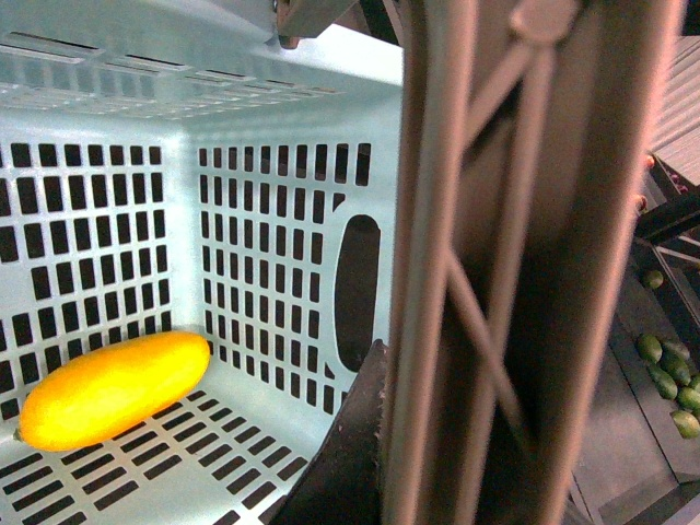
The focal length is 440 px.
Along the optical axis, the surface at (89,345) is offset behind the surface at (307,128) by 5.5 centimeters.
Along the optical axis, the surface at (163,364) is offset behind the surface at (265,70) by 14.9 centimeters.
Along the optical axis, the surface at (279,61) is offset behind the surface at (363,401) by 5.7 centimeters.
